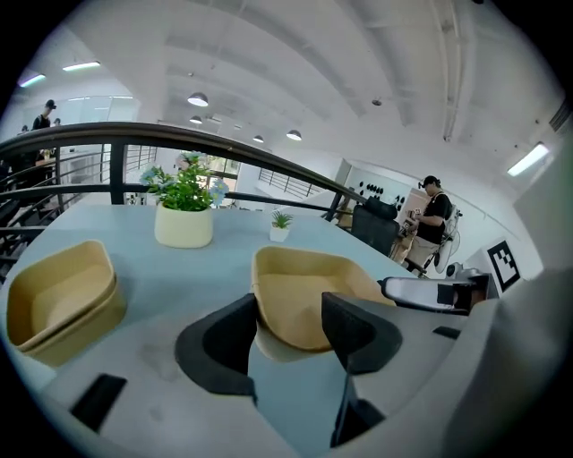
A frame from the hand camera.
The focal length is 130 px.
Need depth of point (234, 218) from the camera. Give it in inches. 17.4
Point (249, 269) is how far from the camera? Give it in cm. 25.4
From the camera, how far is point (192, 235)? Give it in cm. 23.4
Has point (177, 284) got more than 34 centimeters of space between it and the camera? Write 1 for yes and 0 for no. 0
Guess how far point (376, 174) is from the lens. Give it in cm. 476.3
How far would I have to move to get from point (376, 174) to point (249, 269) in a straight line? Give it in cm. 621.0
